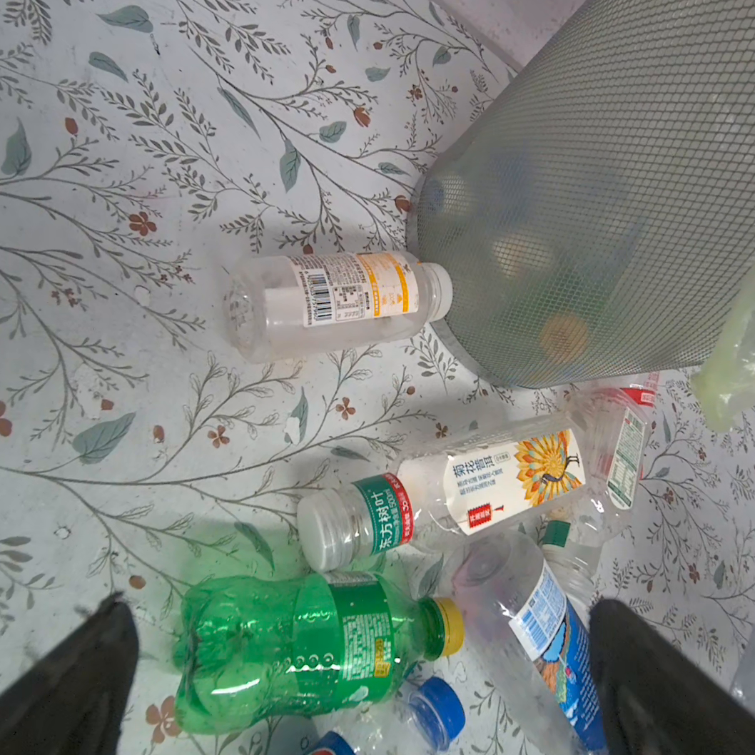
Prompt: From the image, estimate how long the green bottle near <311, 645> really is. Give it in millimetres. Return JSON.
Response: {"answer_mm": 157}

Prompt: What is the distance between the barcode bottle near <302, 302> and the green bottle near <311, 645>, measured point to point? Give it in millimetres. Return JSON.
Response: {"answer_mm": 161}

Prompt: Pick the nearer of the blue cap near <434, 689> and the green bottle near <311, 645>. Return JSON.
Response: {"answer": "green bottle"}

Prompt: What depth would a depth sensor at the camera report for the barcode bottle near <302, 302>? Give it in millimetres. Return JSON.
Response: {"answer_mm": 266}

